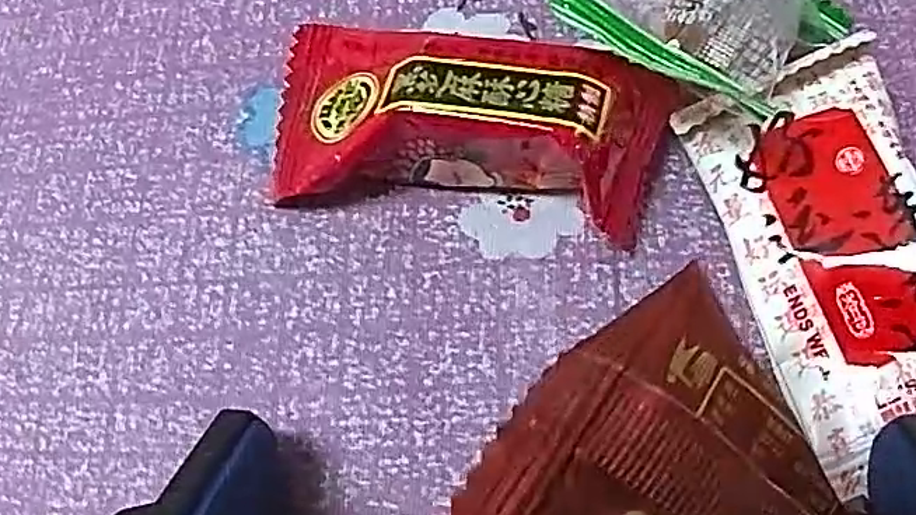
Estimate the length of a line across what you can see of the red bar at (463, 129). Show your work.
Real size: about 6.4 cm
Edges: (280, 108), (657, 152)
Size in the image = sqrt((657 - 280)^2 + (152 - 108)^2) = 380 px
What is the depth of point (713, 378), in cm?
9.8
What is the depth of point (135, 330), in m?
0.124
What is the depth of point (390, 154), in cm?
13.3
